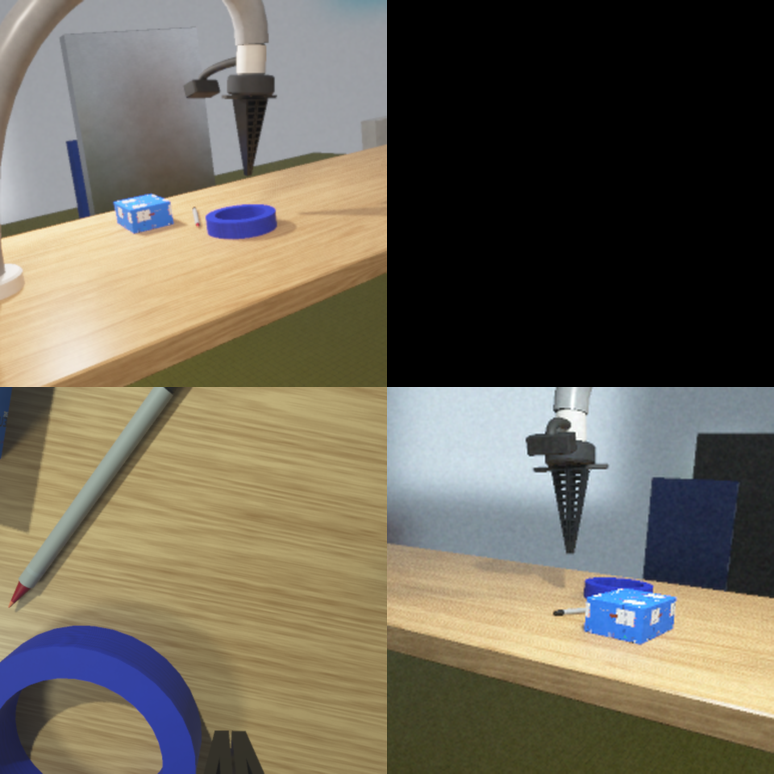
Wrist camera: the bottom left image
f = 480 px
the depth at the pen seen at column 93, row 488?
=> The distance between the camera and the pen seen at column 93, row 488 comes out to 19.1 centimeters.
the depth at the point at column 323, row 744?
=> The distance between the camera and the point at column 323, row 744 comes out to 21.6 centimeters.
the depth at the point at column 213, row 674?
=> The distance between the camera and the point at column 213, row 674 comes out to 21.4 centimeters.
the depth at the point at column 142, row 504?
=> The distance between the camera and the point at column 142, row 504 comes out to 19.8 centimeters.
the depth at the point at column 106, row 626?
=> The distance between the camera and the point at column 106, row 626 comes out to 21.4 centimeters.
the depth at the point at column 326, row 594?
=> The distance between the camera and the point at column 326, row 594 comes out to 19.8 centimeters.
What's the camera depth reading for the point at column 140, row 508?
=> From the viewpoint of this photo, the point at column 140, row 508 is 19.8 centimeters away.
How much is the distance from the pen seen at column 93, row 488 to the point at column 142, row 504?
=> The distance from the pen seen at column 93, row 488 to the point at column 142, row 504 is 2.0 centimeters.
